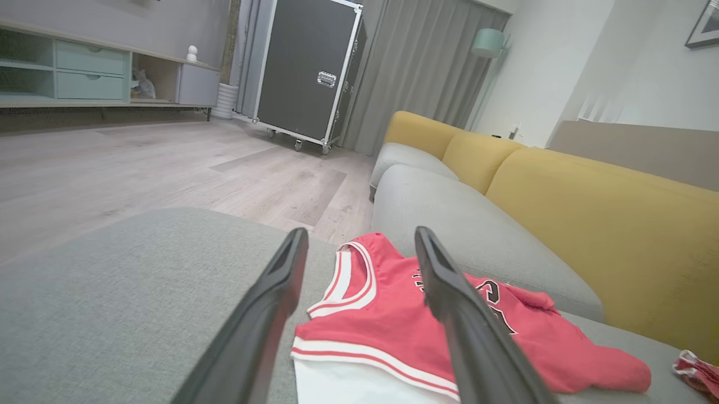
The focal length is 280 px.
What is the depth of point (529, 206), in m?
1.18
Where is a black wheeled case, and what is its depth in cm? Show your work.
Location: (309, 73)
Edges: (263, 64), (344, 79)
Size in pixels = √((344 − 263)² + (79 − 64)²) = 82 px
Actual size ≈ 71.4 cm
Depth = focal length × actual size / size in pixels = 280 × 71.4 / 82 = 243.8 cm
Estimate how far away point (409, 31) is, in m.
3.12
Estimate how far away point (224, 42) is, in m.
2.87
